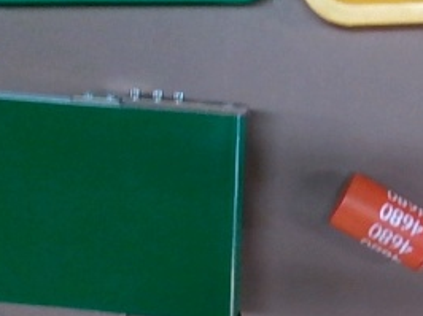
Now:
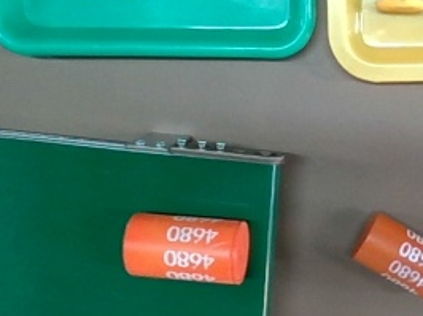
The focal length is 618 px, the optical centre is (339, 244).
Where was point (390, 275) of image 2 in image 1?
[370, 241]
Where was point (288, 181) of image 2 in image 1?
[255, 141]
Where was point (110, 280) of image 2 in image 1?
[61, 251]
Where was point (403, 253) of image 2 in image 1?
[383, 216]
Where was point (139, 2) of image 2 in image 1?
out of view
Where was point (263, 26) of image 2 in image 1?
out of view
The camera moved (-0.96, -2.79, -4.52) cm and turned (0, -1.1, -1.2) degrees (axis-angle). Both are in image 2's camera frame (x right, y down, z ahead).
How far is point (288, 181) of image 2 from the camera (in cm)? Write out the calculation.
In image 1: (255, 141)
Lens distortion: small
With the camera's turn undone = (255, 141) rotated by (0, 1.1, 1.2) degrees = (269, 140)
Shift in y = 140 − 181 = -41 px
Pixels from centre = 140 − 244 = -104 px
Depth = (focal length × move down − pixels from centre × move ahead) / shift = (618 × (-2.79) − (-104) × (-4.52)) / (-41) = (-1724.22 − 470.08) / (-41) = -2194.3 / (-41) = 53.5 cm
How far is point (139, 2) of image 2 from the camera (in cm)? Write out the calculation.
In image 1: out of view, so can't triangulate
Depth by eye ≈ 48.2 cm
